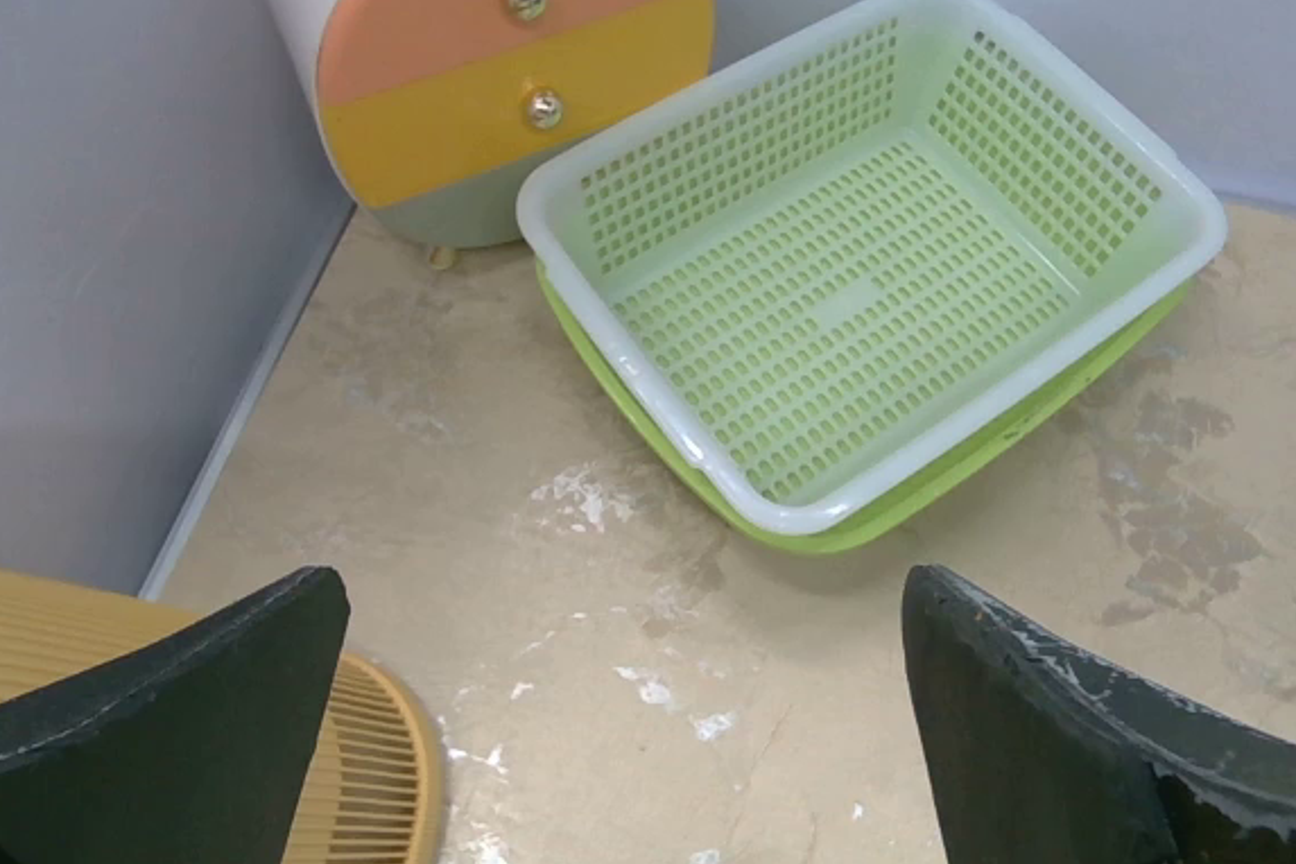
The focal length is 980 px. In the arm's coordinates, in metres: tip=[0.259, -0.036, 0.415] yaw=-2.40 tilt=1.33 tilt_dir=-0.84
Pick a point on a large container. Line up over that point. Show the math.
Large container: at (491, 7)
Spot straight below the gripper: (632, 832)
Gap right in the image ≈ -0.077 m
Gap up in the image ≈ 0.353 m
Image right, in the arm's axes = (cos(yaw), sin(yaw)) = (cos(-2.40), sin(-2.40)) = (-0.737, -0.675)
Image up, in the arm's axes = (-sin(yaw), cos(yaw)) = (0.675, -0.737)
Move = gap right × image right + gap up × image up = -0.077 × (-0.737, -0.675) + 0.353 × (0.675, -0.737) = (0.295, -0.208) m
Target = tip + move = (0.259, -0.036) + (0.295, -0.208) = (0.554, -0.244) m
Distance to move = √(0.295² + (-0.208)²) = 0.361 m
Already lined up (within 0.02 m)? 0.361 ≥ 0.02, so no
